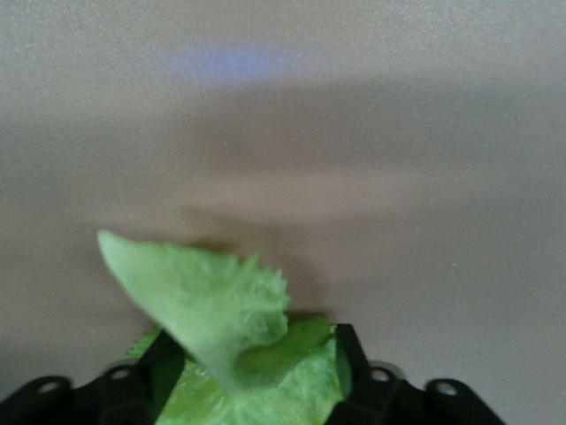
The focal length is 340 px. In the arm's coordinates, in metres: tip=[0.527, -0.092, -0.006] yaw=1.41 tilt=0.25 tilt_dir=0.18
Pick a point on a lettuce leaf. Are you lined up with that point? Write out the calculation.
Lettuce leaf: pixel (256, 369)
Where the gripper would land: (262, 338)
Error right in the picture ≈ -0.002 m
Error up in the picture ≈ 0.014 m, ignoring height (the point only appears below the landing spot because of the viewpoint)
Picture right, in the arm's axes = (cos(yaw), sin(yaw)) = (cos(1.41), sin(1.41)) = (0.160, 0.987)
Picture up, in the arm's axes = (-sin(yaw), cos(yaw)) = (-0.987, 0.160)
Move = error right · picture right + error up · picture up = -0.002 · (0.160, 0.987) + 0.014 · (-0.987, 0.160) = (-0.014, 0.000) m
Goal = tip + move = (0.527, -0.092) + (-0.014, 0.000) = (0.513, -0.092) m
Distance to move = √((-0.014)² + 0.000²) = 0.014 m
Lined up (within 0.02 m)? 0.014 < 0.02, so yes
